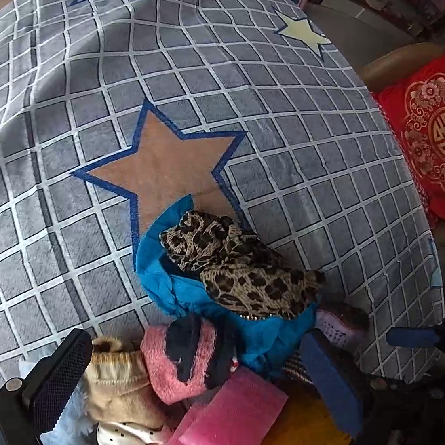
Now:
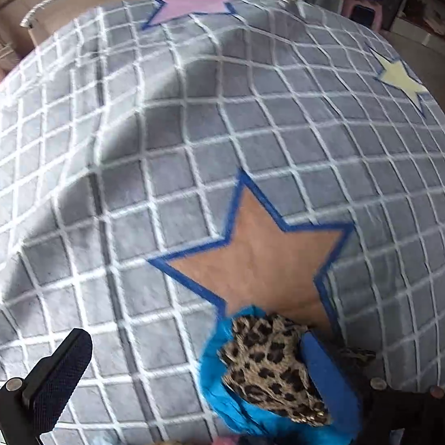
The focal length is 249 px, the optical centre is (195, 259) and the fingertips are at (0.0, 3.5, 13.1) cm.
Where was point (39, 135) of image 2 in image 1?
out of view
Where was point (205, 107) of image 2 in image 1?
[118, 59]
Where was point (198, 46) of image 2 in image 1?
[116, 13]
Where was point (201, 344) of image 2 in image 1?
[119, 234]
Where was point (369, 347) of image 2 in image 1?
[276, 229]
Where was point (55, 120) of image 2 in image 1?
out of view
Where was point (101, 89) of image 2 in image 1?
[34, 54]
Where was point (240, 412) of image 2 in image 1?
[171, 290]
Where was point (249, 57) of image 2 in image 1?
[158, 19]
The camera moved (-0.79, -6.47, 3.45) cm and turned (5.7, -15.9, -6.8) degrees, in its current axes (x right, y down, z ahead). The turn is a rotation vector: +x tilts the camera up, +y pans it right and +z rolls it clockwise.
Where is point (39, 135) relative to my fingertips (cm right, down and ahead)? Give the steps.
In image 1: out of view, so can't triangulate
Estimated depth ≈ 20.2 cm
Right of the camera ≈ -16.7 cm
Down from the camera ≈ -13.3 cm
From the fingertips = (right, down, depth) - fingertips = (-16.7, -13.3, 20.2) - (0.0, 3.5, 13.1) = (-16.7, -16.8, 7.1) cm
Between the fingers? no
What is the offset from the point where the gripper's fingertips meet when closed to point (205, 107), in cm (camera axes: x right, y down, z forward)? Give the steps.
In image 1: (118, 59)
Lens distortion: too large to triangulate
Estimated depth ≈ 18.9 cm
Right of the camera ≈ 0.9 cm
Down from the camera ≈ -13.4 cm
From the fingertips = (right, down, depth) - fingertips = (0.9, -13.4, 18.9) - (0.0, 3.5, 13.1) = (0.9, -16.9, 5.8) cm
Between the fingers? no
